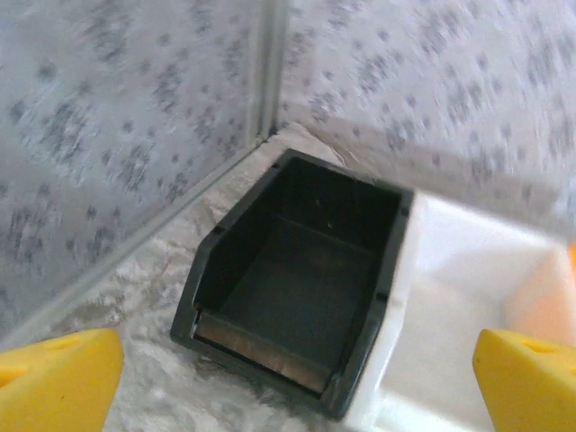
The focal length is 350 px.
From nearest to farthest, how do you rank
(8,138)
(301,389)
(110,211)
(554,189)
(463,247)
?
1. (301,389)
2. (8,138)
3. (463,247)
4. (110,211)
5. (554,189)

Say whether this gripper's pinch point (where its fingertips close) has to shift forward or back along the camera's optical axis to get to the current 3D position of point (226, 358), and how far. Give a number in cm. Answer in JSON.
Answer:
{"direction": "forward", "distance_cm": 12.9}

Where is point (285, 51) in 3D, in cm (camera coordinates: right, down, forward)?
(-0.9, -22.7, 48.3)

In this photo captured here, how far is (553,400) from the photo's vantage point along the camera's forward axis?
0.215ft

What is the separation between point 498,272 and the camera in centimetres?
30.5

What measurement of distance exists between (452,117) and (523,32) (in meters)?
0.108

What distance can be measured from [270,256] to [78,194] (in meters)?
0.175

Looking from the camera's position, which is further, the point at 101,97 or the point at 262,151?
the point at 262,151

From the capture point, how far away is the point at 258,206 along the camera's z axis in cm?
27.8

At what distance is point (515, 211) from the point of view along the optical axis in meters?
0.435

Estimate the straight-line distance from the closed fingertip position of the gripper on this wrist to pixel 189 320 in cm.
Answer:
15.0

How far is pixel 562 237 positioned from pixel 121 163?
492 mm

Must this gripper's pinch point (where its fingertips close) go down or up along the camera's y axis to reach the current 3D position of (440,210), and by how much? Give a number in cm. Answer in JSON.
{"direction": "up", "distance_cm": 4.0}

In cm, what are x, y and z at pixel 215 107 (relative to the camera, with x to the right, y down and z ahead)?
(-9.6, -13.6, 43.9)

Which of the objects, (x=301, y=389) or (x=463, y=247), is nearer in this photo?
(x=301, y=389)

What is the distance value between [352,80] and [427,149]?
13.6 centimetres

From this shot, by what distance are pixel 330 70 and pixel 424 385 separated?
0.388 m

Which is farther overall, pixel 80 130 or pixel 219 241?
pixel 80 130

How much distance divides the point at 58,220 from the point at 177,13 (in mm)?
214

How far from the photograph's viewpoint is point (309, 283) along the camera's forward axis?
12.22 inches

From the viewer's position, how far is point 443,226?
29.8 cm

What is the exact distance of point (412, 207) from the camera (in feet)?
0.929

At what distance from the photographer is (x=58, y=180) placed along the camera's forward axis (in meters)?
0.280

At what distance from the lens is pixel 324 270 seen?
324mm

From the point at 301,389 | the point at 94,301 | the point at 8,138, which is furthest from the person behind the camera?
the point at 94,301

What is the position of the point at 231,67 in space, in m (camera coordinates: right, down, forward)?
(-0.075, -0.185, 0.435)

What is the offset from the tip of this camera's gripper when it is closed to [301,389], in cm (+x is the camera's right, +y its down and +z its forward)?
(0.4, 6.9, 11.9)
